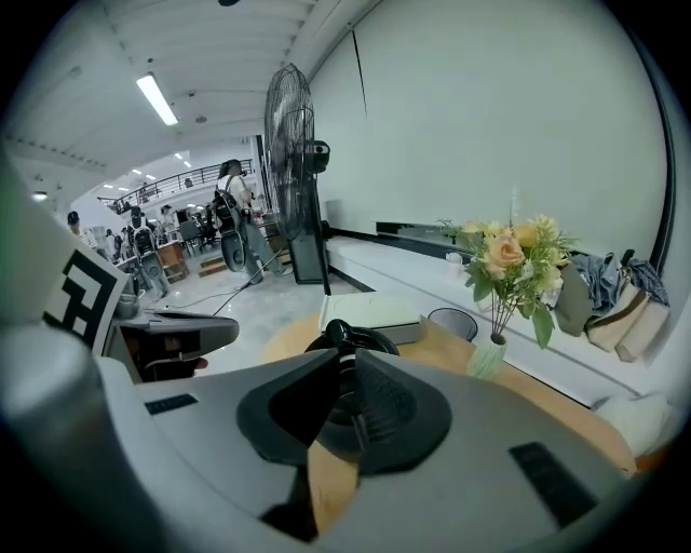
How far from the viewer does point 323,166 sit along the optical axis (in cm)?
67.7

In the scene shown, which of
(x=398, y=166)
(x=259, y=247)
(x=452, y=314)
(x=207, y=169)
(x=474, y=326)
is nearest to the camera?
(x=474, y=326)

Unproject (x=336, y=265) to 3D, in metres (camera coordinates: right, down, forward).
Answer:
(-0.113, -0.114, 1.894)

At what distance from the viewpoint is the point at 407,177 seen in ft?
3.165

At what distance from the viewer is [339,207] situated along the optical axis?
176.8 centimetres

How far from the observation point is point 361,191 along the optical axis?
138.3 centimetres

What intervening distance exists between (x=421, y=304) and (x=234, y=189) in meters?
2.083

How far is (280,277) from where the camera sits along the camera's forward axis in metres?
2.123

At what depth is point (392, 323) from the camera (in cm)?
37.4

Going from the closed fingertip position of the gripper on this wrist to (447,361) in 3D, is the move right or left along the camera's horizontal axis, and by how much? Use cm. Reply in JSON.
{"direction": "right", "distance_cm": 25.5}

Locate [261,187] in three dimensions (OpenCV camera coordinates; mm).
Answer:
(-4029, -4195, 6765)

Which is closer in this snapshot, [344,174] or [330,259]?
[344,174]

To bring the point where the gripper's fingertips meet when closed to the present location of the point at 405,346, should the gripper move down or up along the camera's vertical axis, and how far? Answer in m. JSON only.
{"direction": "down", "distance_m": 0.135}

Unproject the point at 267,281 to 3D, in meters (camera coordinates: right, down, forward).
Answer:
(-1.055, 0.087, 2.059)

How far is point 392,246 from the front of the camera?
4.817ft

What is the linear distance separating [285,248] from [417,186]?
2.198m

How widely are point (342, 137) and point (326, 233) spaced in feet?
3.732

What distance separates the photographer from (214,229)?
173.50 inches

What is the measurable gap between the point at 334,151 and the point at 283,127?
3.680 ft

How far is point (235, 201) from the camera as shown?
1489 mm

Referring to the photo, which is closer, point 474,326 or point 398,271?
point 474,326

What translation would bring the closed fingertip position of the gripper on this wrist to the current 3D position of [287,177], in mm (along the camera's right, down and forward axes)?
(-260, -500, 555)

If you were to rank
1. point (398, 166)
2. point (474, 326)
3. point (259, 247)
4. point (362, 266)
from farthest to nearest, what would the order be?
point (259, 247) → point (362, 266) → point (398, 166) → point (474, 326)

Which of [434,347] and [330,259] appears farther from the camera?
[330,259]

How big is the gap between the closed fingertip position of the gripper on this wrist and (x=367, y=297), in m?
0.374

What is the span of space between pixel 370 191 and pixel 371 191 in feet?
0.049

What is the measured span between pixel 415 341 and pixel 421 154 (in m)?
1.046
